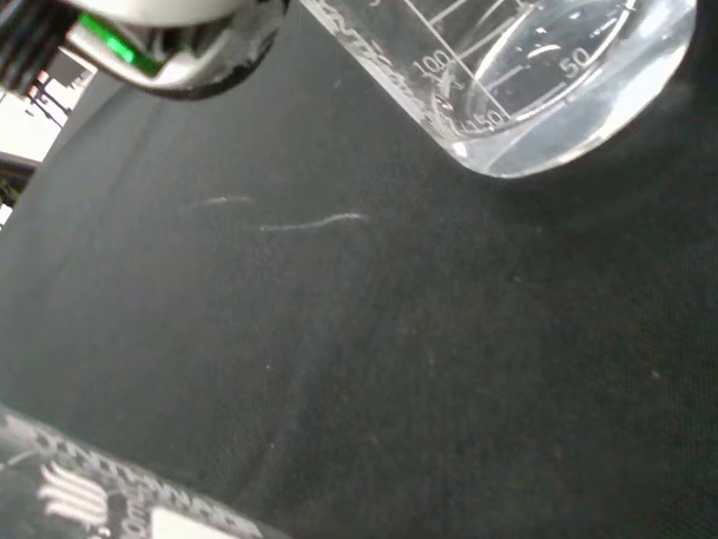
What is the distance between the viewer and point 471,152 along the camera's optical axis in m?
0.164

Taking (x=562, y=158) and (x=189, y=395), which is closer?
(x=562, y=158)

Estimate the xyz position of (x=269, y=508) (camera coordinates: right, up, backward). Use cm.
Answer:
(-2.0, -5.5, -16.6)

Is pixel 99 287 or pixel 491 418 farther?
pixel 99 287

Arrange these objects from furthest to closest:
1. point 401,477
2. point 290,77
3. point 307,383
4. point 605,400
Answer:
point 290,77 > point 307,383 > point 401,477 > point 605,400

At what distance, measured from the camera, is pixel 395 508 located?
0.140 metres

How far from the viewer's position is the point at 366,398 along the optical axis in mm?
163

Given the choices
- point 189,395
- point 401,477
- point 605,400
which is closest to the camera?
point 605,400

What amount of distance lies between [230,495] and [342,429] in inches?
1.50

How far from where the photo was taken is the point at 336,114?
0.852 ft

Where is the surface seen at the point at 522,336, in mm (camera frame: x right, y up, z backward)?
(32, -13, -140)

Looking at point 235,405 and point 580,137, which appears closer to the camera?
point 580,137

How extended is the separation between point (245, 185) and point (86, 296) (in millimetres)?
117

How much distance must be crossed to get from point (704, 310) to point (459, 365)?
49mm

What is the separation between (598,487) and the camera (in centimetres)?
11.3

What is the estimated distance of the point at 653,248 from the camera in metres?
0.130

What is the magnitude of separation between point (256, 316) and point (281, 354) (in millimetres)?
26

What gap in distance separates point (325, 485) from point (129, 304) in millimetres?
173

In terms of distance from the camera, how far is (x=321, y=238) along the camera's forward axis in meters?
0.217

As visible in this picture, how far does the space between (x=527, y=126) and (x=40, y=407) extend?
24.8 cm

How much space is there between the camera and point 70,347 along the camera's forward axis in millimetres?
325

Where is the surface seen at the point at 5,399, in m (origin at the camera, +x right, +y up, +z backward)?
(-0.171, -0.063, -0.352)

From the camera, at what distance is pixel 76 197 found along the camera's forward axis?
48.4 centimetres
